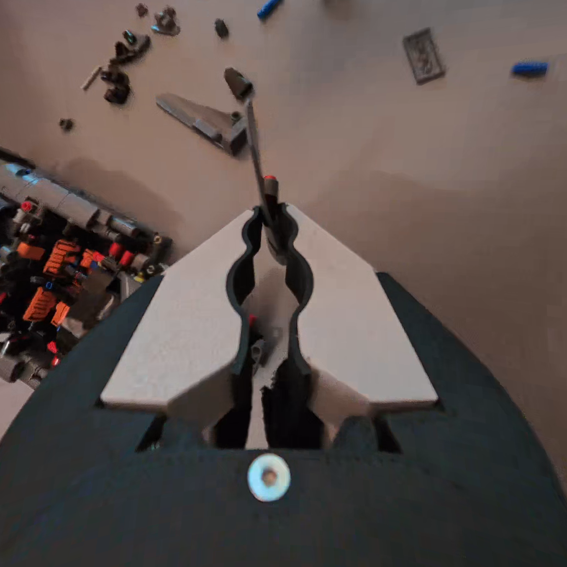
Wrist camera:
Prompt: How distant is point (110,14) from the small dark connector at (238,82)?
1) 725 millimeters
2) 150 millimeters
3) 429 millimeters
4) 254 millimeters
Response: 2) 150 millimeters

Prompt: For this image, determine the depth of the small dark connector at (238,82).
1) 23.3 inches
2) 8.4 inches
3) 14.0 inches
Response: 2) 8.4 inches

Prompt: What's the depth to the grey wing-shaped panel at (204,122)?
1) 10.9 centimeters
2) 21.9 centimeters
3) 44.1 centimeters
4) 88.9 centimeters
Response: 2) 21.9 centimeters

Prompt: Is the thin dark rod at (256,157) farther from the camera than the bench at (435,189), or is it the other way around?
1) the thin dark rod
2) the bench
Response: 2) the bench

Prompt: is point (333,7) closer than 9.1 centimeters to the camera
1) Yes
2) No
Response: 2) No

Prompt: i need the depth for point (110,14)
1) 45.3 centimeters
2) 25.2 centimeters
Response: 2) 25.2 centimeters

